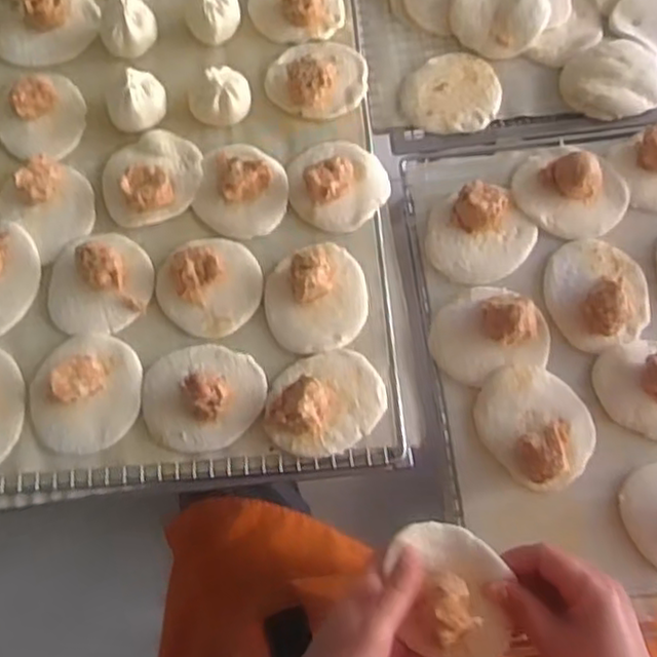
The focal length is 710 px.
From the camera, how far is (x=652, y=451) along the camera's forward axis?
1.871ft

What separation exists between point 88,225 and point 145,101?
0.125 metres

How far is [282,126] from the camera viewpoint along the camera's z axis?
0.676 metres

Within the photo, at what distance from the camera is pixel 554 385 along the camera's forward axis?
58.6 centimetres

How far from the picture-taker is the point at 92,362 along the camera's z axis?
58.3 cm

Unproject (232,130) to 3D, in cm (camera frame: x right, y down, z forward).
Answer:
(-9.2, -18.9, 67.9)

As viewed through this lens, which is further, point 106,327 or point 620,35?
point 620,35

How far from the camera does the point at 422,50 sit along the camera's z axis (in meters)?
0.708

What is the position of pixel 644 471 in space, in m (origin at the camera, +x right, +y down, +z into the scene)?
(0.250, 0.113, 0.564)

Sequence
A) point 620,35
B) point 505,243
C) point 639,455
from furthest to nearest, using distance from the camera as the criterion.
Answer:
point 620,35, point 505,243, point 639,455

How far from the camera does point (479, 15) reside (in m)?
0.700

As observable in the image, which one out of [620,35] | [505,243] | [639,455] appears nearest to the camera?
[639,455]

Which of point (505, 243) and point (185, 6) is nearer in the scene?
point (505, 243)

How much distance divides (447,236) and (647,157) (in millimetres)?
195

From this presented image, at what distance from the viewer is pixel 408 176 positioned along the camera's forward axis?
2.216ft

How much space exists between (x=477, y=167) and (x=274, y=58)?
0.226 m

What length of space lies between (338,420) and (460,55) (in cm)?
38.7

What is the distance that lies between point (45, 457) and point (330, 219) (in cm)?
31.1

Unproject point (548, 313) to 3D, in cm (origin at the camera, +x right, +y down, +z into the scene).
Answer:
(19.0, -1.3, 61.3)

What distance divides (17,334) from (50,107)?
22.2 centimetres

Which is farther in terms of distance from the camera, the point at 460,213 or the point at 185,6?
the point at 185,6

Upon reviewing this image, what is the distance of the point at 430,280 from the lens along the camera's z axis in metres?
0.632

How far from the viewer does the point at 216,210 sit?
63.9 centimetres
